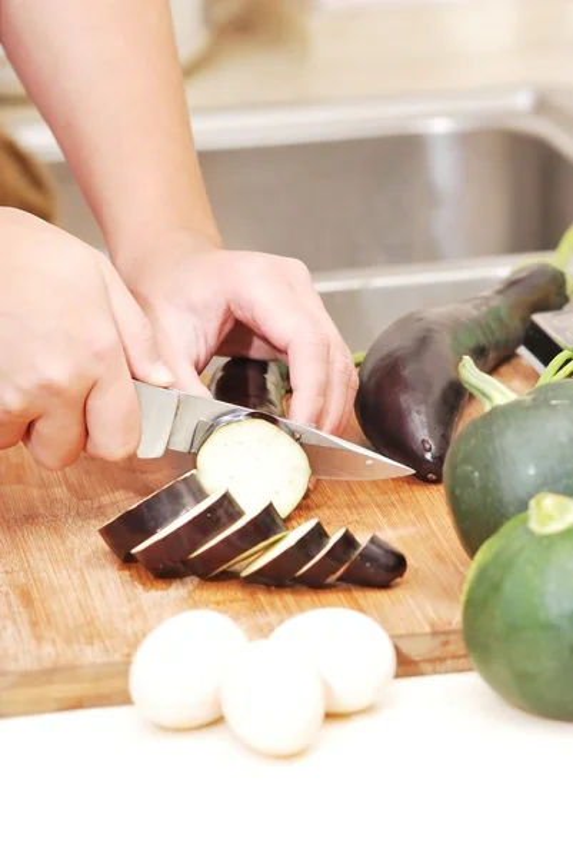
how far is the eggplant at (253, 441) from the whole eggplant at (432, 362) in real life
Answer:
12.0 centimetres or so.
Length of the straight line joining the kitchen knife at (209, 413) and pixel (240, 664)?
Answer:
About 21.4 centimetres, straight-line.
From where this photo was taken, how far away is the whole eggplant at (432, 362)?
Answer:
Somewhere near 107.4 centimetres.
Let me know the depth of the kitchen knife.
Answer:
101.9 centimetres, roughly.
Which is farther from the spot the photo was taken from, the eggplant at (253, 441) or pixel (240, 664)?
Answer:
The eggplant at (253, 441) is deeper.
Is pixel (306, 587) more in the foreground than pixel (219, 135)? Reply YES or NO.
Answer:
YES
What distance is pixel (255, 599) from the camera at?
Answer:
Close to 94.2 centimetres.
